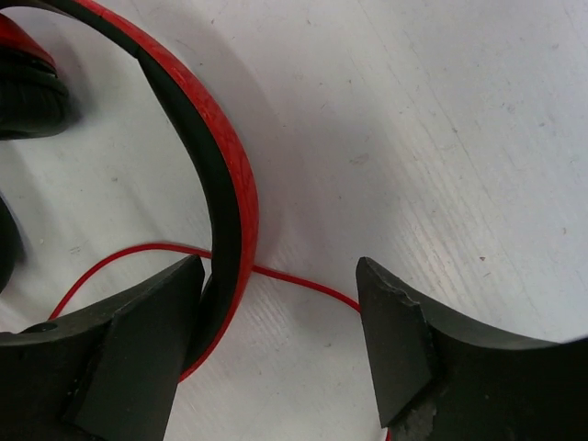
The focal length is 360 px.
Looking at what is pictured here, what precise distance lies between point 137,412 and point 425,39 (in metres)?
0.168

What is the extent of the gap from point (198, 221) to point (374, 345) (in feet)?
0.320

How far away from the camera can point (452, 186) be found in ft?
0.509

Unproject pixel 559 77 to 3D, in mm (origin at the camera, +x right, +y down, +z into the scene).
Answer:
(106, -59, 142)

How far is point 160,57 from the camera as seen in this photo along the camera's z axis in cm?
12.1

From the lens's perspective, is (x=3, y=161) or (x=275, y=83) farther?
(x=3, y=161)

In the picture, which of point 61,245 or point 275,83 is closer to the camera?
point 275,83

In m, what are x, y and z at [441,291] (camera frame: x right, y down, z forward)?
(0.067, 0.030, 0.164)

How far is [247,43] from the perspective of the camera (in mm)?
156

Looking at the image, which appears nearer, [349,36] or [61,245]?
[349,36]

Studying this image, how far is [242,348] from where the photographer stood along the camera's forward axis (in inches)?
7.21

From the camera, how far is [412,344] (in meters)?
0.096

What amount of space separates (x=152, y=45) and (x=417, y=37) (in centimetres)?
10.3

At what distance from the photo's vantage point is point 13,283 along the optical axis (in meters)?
0.195

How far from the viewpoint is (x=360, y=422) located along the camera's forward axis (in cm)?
18.2

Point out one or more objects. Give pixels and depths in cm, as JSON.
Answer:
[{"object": "headband", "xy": [241, 184], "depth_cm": 13.0}]

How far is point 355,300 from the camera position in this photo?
0.558ft

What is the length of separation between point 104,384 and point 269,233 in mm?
100
